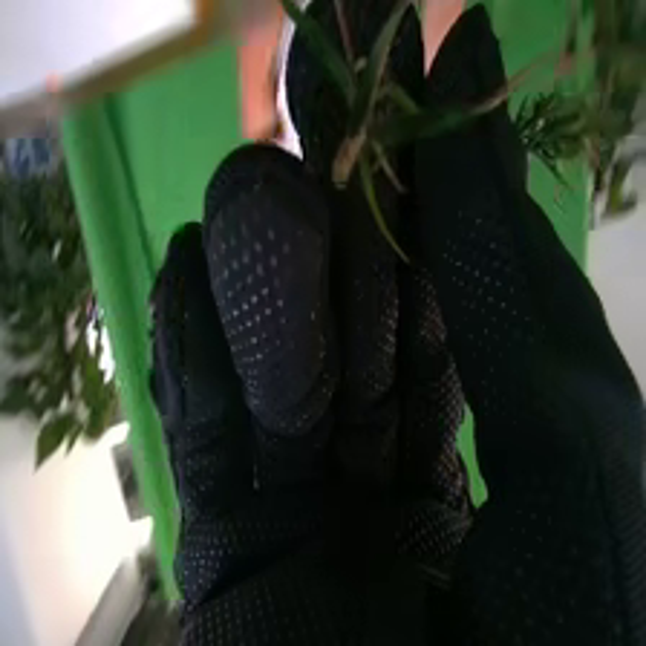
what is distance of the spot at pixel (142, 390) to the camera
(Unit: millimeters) 1305 mm
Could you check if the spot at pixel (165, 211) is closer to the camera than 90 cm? Nope
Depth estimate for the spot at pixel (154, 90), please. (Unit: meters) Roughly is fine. 1.15 m
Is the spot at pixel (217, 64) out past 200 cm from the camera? Nope
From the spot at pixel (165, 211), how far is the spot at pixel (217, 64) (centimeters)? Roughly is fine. 38 cm
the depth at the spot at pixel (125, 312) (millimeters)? 1250 mm
